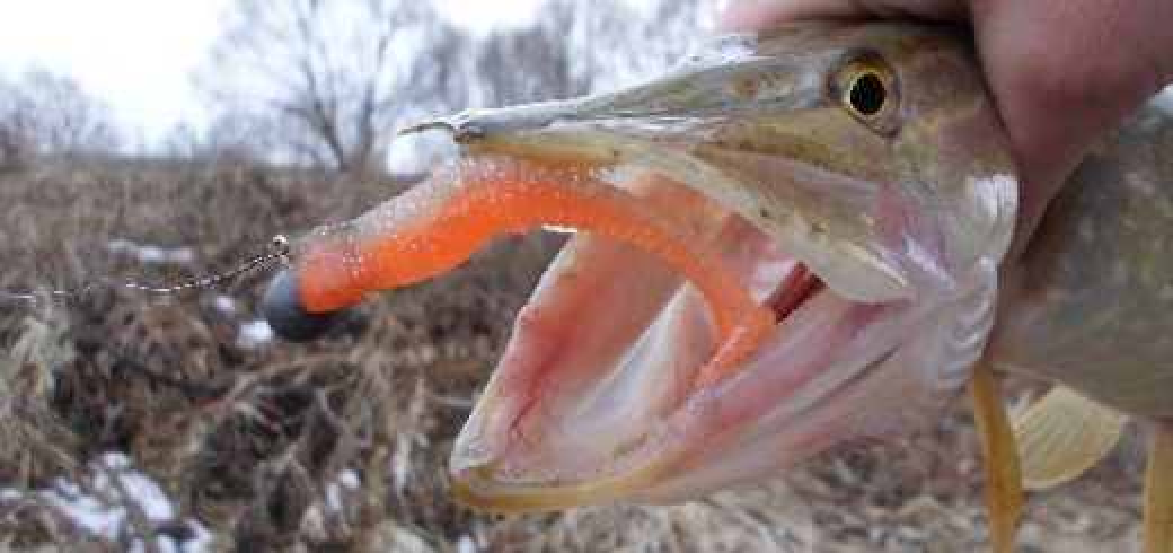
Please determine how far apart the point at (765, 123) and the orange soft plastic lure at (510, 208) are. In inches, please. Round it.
approx 2 in

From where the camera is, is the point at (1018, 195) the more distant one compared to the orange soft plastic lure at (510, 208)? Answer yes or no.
Yes

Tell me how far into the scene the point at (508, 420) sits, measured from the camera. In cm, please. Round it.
The camera is 41 cm from the point at (508, 420).

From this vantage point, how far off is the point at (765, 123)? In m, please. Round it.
About 0.41 m from the camera.

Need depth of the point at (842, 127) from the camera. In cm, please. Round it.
Somewhere near 42 cm.

